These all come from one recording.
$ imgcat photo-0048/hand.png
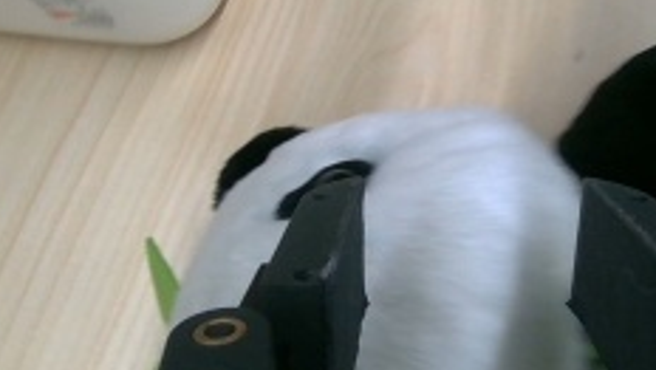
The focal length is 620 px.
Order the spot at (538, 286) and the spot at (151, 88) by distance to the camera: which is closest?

spot at (538, 286)

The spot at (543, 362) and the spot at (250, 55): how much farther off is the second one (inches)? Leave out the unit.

5.6

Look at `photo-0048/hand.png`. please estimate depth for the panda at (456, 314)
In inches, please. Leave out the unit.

5.0

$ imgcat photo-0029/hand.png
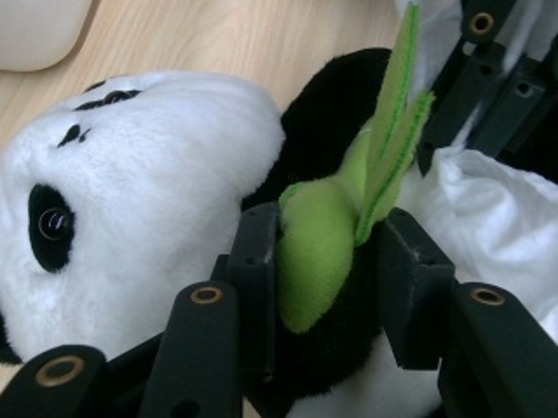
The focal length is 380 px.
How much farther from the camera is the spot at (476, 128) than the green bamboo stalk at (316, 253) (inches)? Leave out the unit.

1.0

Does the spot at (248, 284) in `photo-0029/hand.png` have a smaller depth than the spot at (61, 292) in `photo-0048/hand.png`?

yes

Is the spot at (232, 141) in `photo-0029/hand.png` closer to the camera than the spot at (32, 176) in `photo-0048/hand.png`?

yes

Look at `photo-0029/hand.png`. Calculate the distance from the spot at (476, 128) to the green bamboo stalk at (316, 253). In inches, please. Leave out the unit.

2.5

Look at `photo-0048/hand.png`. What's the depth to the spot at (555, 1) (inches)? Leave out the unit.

9.7

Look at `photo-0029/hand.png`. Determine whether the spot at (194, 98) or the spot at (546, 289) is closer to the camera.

spot at (546, 289)

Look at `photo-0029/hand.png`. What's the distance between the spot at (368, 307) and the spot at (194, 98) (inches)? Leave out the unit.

3.3

